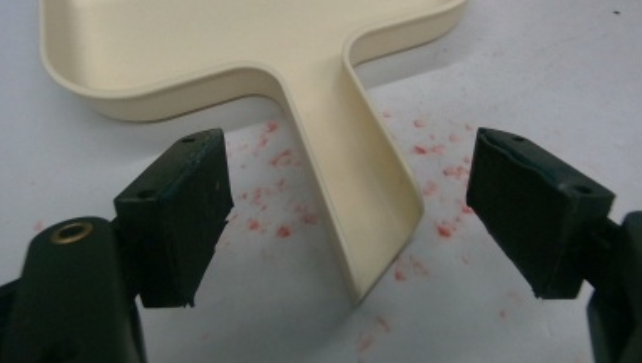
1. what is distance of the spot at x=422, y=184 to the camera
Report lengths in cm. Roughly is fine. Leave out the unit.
13
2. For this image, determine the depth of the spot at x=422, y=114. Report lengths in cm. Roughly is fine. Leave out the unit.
14
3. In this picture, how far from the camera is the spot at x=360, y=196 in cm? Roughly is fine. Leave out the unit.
12
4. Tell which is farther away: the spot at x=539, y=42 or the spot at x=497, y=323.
spot at x=539, y=42
